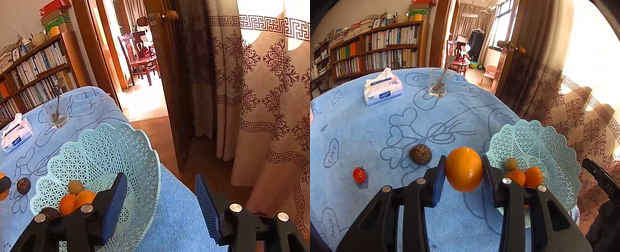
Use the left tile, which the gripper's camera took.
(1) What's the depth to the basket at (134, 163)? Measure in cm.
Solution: about 22.1 cm
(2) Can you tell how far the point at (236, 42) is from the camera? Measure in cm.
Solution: about 59.7 cm
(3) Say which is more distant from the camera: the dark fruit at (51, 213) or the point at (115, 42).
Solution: the point at (115, 42)
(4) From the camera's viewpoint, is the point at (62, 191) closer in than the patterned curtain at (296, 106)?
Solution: yes
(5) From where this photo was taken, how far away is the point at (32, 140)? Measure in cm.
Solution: about 40.6 cm
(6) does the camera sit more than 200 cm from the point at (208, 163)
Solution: no
